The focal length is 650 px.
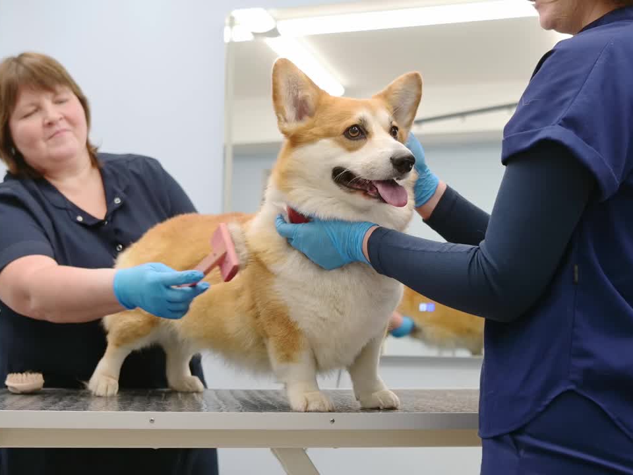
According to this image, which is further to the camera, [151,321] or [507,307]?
[151,321]

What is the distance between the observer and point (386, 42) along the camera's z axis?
2.69 meters

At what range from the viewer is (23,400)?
1.23 metres

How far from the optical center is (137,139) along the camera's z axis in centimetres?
288

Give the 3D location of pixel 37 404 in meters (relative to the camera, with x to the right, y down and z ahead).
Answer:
(-0.50, 0.30, 1.16)

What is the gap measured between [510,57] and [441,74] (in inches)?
10.8

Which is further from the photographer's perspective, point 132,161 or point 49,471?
point 132,161

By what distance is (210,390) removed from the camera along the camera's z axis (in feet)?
5.10

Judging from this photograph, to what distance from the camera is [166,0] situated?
2.90m

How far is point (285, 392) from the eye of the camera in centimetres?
145

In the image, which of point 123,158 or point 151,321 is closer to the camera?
point 151,321

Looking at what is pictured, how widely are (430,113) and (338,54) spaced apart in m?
0.45

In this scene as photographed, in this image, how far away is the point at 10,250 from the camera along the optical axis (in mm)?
1302

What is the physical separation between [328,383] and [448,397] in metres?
1.06

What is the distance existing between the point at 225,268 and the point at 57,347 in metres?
0.58

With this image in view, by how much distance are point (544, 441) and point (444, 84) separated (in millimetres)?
2027

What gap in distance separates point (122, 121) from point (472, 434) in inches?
89.2

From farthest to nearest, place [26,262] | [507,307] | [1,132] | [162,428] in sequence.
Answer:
[1,132]
[26,262]
[162,428]
[507,307]

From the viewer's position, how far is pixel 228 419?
1067mm

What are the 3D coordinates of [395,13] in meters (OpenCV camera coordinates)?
(0.33, -0.93, 2.71)

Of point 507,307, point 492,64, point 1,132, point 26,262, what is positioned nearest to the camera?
point 507,307

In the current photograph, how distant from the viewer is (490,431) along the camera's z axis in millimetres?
891

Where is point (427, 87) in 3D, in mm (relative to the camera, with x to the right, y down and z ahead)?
(448, -606, 2649)
